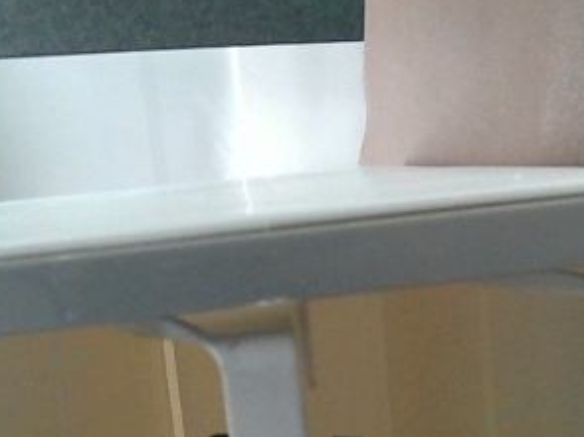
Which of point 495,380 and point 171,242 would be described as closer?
point 171,242

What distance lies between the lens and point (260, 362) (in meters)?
0.11

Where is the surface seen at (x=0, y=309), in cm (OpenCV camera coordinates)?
(-3.9, 1.2, 10.4)

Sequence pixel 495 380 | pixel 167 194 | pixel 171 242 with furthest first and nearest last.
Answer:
1. pixel 167 194
2. pixel 495 380
3. pixel 171 242

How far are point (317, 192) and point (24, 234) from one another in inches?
1.80

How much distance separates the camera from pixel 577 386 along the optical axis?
15.0 cm

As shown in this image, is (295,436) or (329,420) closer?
(295,436)

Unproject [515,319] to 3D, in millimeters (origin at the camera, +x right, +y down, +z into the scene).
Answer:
(52, 23, 174)

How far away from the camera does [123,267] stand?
0.341ft

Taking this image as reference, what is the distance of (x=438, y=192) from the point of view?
0.11m

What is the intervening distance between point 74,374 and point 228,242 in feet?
0.32

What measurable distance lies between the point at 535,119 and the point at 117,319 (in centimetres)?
17.7

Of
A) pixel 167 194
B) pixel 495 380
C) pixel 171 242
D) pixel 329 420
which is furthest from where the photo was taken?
pixel 167 194

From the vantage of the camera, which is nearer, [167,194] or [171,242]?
[171,242]

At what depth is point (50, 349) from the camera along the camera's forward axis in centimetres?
17.3

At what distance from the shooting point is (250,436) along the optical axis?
11.5cm

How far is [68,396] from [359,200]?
105 millimetres

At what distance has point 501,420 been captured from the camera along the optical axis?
0.19m

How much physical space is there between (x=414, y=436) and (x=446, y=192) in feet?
0.47

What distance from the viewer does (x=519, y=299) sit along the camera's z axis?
17.0cm

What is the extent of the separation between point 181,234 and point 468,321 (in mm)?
117

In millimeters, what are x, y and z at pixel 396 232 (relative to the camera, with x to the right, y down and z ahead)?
(15, 2, 106)

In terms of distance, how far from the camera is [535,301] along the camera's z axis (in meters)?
0.16
